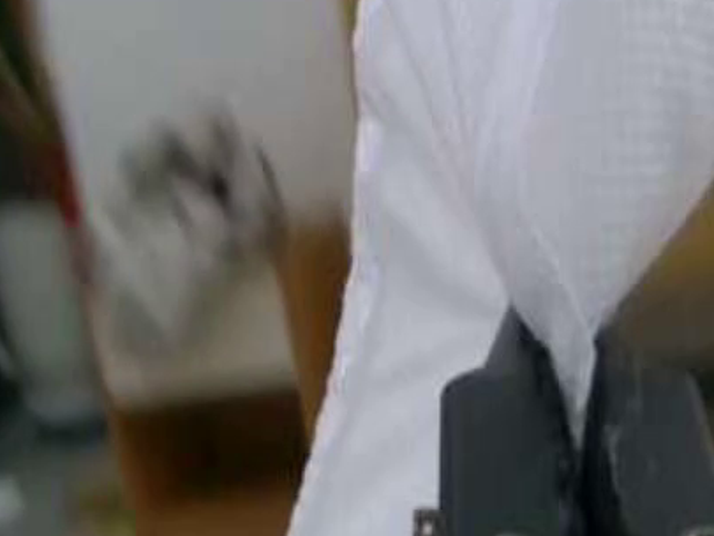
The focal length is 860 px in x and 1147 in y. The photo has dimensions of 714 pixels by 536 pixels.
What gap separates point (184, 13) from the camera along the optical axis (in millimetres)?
2009

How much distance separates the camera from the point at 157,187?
1.552 meters

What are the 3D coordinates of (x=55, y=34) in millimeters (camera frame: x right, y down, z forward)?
(-680, -398, 2133)

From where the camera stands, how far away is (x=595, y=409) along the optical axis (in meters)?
0.115

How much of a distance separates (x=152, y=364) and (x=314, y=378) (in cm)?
28.0

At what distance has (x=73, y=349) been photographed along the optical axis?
2.413 meters

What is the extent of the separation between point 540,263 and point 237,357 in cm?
139.9

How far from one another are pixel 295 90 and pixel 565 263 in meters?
1.860

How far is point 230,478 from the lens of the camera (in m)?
1.688

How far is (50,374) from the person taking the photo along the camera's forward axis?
2434 millimetres

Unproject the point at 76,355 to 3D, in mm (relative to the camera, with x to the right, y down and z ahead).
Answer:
(-733, 180, 2412)

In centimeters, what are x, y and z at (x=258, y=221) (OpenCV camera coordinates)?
(-15.6, -5.5, 147.2)

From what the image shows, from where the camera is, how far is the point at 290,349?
4.849 ft

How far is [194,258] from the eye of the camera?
57.67 inches

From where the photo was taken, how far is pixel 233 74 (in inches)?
78.48

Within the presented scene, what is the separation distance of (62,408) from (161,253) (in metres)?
1.119
